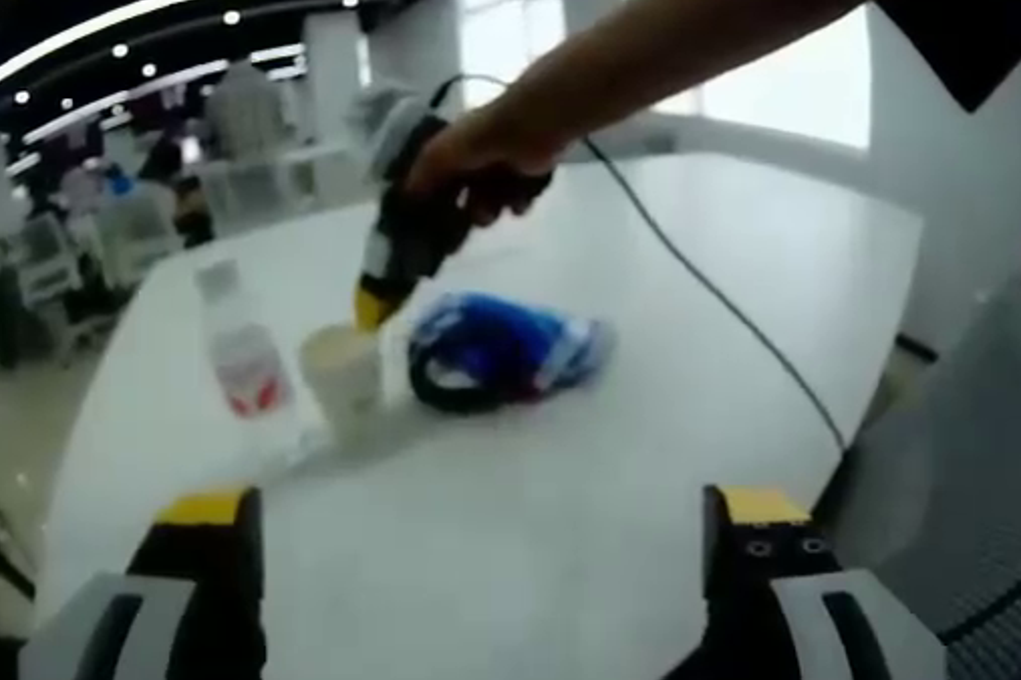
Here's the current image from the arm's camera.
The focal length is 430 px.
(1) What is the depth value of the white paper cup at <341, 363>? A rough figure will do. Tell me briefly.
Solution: 31 cm or so.
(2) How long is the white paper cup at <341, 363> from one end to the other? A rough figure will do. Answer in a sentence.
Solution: It's 9 cm long.
